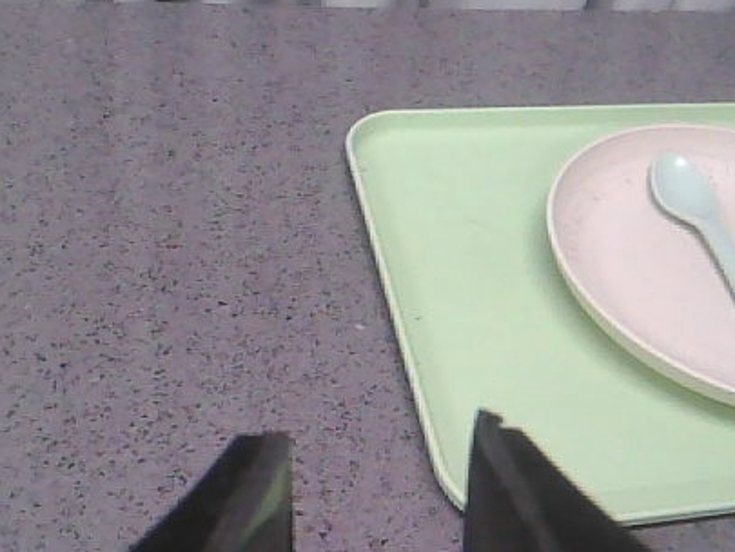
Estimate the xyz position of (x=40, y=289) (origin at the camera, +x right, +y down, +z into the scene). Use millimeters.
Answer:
(-145, 6, 400)

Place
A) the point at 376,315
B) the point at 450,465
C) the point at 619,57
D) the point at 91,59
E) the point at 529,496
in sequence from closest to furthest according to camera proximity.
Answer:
the point at 529,496, the point at 450,465, the point at 376,315, the point at 91,59, the point at 619,57

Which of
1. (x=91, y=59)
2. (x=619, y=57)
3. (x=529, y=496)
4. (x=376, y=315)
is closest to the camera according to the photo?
(x=529, y=496)

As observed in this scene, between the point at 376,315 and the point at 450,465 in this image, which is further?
the point at 376,315

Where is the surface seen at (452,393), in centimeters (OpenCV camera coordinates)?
(3.7, 5.0, 38.1)

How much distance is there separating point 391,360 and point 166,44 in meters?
0.28

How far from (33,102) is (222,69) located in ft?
0.36

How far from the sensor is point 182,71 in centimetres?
53.6

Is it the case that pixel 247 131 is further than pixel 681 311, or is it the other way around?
pixel 247 131

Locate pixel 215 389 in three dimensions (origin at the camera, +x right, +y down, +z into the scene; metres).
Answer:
(-0.063, 0.047, 0.371)

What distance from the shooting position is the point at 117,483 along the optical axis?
0.33m

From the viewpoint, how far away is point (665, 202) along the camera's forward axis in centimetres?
47.3

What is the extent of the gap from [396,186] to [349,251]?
0.191 feet

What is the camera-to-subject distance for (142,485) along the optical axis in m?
0.34

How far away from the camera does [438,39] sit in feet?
1.97

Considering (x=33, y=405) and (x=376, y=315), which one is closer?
(x=33, y=405)

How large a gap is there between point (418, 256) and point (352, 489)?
0.14 metres

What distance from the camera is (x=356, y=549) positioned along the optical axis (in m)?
0.33

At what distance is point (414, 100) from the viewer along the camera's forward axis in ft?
1.78

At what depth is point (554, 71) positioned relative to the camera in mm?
586

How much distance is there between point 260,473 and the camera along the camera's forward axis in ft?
0.34

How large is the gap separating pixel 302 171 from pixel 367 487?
0.20 m

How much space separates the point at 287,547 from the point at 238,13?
1.727 feet
